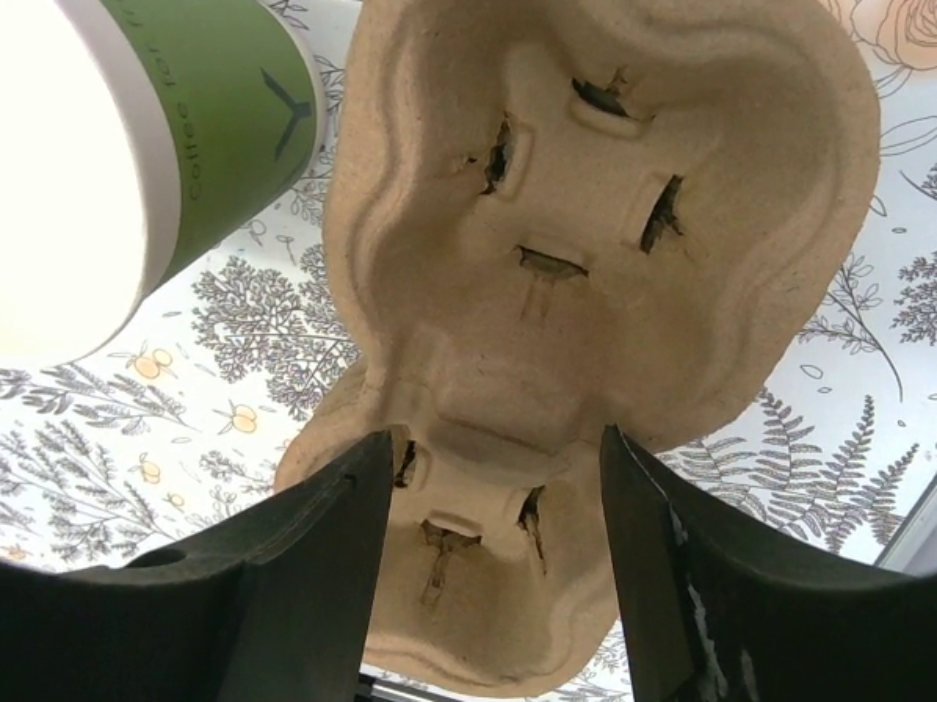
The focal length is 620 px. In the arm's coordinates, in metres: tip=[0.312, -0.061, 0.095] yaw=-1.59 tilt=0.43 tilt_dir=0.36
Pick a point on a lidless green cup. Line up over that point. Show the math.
Lidless green cup: at (162, 107)
Going straight down, the gripper lands at: (500, 430)
Offset right in the image ~ -0.060 m
Offset up in the image ~ 0.076 m
Image right, in the arm's axes = (cos(yaw), sin(yaw)) = (cos(-1.59), sin(-1.59)) = (-0.019, -1.000)
Image up, in the arm's axes = (-sin(yaw), cos(yaw)) = (1.000, -0.019)
Move = offset right * image right + offset up * image up = -0.060 * (-0.019, -1.000) + 0.076 * (1.000, -0.019) = (0.077, 0.059) m
Goal = tip + move = (0.312, -0.061) + (0.077, 0.059) = (0.389, -0.002) m
Distance to move = sqrt(0.077**2 + 0.059**2) = 0.097 m
Lined up before the move (within 0.02 m)? 0.097 >= 0.02, so no
